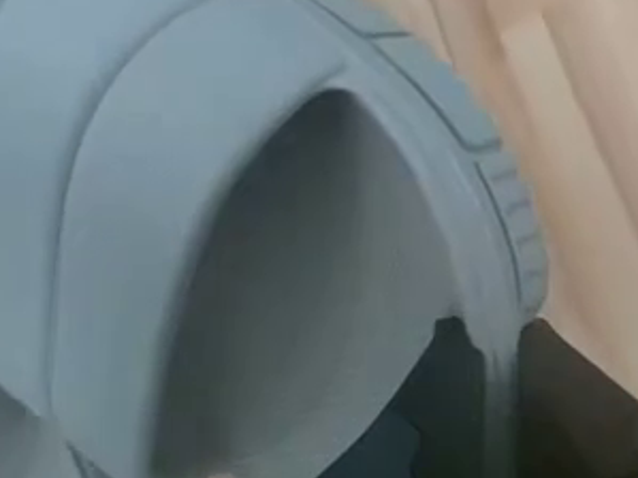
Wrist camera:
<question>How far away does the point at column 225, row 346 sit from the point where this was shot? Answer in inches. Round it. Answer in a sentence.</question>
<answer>The point at column 225, row 346 sits 5 inches from the camera.</answer>
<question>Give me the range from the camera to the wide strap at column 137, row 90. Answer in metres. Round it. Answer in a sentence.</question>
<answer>Seen from the camera, the wide strap at column 137, row 90 lies at a depth of 0.10 metres.</answer>
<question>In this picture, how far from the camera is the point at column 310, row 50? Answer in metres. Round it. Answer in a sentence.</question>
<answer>Measured from the camera, the point at column 310, row 50 is 0.10 metres away.</answer>
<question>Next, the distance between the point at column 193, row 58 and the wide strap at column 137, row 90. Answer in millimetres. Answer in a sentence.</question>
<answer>A string stretched from the point at column 193, row 58 to the wide strap at column 137, row 90 would measure 9 millimetres.</answer>
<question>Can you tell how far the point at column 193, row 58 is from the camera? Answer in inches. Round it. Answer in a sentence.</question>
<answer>Relative to the camera, the point at column 193, row 58 sits at a depth of 4 inches.</answer>
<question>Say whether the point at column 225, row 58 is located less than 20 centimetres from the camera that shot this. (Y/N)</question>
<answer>Y.</answer>
